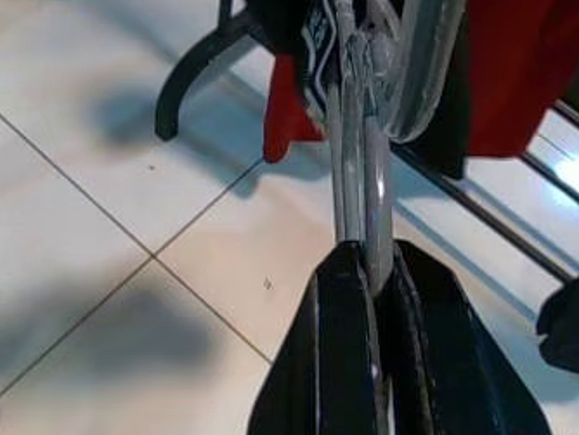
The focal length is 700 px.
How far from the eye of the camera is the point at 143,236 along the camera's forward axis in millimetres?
862

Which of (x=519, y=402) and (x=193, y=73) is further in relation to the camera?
(x=193, y=73)

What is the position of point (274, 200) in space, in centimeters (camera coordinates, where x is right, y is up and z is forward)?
(-1.9, 2.4, 91.0)

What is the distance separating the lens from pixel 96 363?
78.3 cm

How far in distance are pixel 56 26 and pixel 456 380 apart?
98.5cm

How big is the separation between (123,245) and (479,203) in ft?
1.59

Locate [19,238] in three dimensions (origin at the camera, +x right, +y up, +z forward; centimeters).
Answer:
(-31.0, -2.2, 82.6)

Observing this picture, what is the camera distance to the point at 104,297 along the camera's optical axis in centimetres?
81.3

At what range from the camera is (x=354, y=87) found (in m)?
0.12

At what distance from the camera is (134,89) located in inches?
36.92

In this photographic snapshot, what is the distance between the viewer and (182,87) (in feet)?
2.81

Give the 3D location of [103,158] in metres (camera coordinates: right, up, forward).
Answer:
(-0.234, 0.076, 0.893)

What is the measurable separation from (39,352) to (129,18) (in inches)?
18.60

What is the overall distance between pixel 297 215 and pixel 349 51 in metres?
0.78

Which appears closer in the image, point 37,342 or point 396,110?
point 396,110

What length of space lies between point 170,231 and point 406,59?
804mm

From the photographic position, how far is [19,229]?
0.83 m

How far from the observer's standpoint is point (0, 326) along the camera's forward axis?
783 mm

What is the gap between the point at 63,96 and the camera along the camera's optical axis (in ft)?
3.01

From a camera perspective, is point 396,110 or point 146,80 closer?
point 396,110

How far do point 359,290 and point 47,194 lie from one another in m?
0.83
